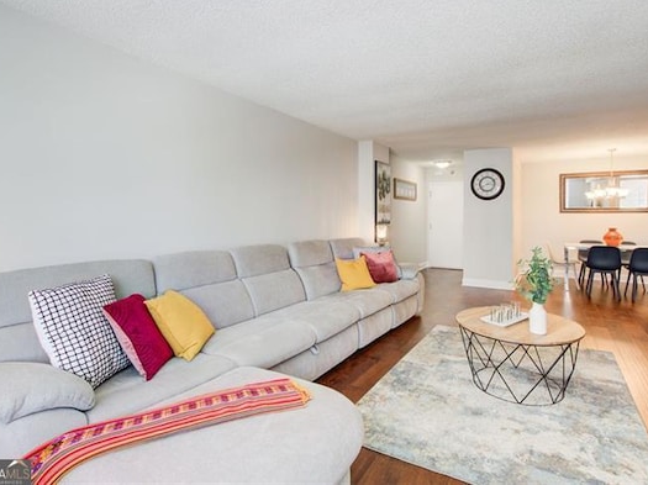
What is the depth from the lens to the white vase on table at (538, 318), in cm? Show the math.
Opposite edges: (538, 302), (538, 335)
Physical size parallel to the image plane ≈ 21.6 cm
Apparent size = 335 - 302 = 33 px
Focal length ≈ 370 px
Distance = focal length × physical size / apparent size = 370 × 21.6 / 33 = 242.2 cm
